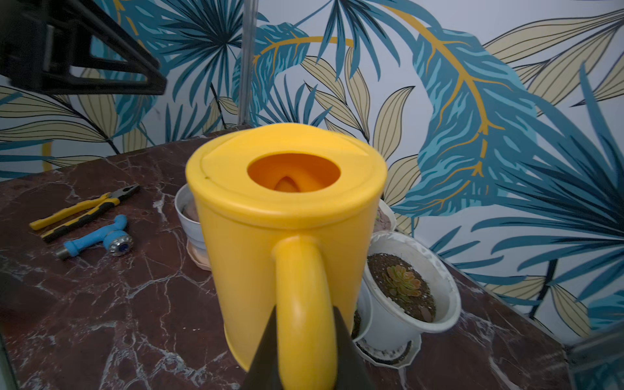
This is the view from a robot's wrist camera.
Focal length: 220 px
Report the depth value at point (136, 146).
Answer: 0.681 m from the camera.
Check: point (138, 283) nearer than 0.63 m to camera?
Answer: Yes.
